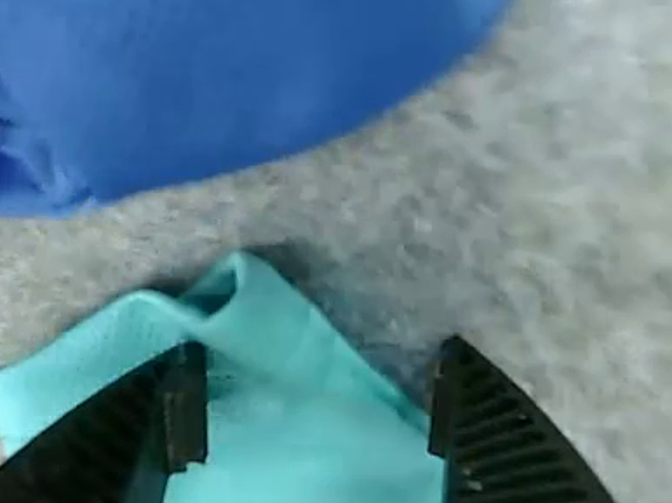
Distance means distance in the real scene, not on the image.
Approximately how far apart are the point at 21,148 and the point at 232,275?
37mm

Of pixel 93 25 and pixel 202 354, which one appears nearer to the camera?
pixel 93 25

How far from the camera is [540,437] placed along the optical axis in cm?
10.5

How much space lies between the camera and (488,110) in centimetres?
9.7

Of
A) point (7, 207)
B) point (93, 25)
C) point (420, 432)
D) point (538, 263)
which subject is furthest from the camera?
point (420, 432)

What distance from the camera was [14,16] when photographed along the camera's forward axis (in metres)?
0.065

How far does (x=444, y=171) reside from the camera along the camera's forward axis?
0.336ft

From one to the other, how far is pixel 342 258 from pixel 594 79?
0.131ft

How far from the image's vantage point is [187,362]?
0.120 m

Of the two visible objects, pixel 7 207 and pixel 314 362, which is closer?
pixel 7 207

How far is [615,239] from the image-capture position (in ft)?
0.350

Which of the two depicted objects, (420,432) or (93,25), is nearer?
(93,25)

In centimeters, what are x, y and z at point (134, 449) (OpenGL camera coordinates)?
(-2.6, -2.6, -10.1)

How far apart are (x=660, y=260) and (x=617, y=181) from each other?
1.4 centimetres

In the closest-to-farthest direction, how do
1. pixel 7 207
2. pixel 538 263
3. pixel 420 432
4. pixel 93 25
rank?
pixel 93 25 < pixel 7 207 < pixel 538 263 < pixel 420 432

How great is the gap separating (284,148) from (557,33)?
0.035m

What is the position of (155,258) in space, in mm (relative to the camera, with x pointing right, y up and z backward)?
(-27, -1, -117)

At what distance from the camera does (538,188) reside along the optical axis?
0.103 m

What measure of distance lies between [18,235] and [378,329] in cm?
5.7

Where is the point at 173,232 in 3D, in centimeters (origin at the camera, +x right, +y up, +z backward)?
(-2.4, 0.3, -11.3)

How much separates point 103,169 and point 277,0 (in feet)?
0.079

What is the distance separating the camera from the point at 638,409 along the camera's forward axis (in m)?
0.127

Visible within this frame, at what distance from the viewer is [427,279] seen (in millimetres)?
114
